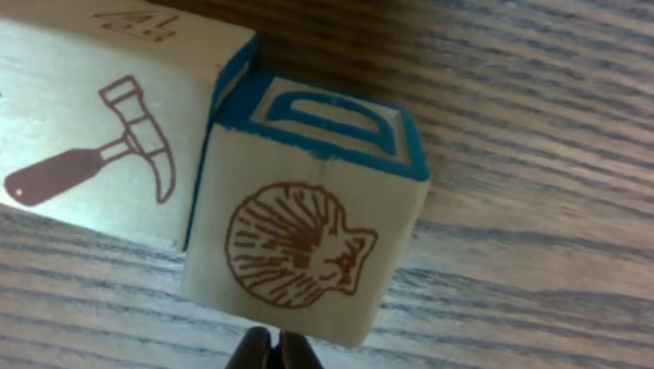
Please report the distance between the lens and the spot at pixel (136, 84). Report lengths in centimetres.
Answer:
6.3 centimetres
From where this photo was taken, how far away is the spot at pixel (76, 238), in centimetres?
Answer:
11.1 centimetres
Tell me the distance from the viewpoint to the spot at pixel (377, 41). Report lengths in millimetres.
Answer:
89 millimetres
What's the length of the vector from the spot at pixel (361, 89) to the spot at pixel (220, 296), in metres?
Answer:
0.044 metres
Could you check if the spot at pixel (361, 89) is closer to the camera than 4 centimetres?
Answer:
no
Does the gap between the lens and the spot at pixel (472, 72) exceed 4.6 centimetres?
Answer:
yes
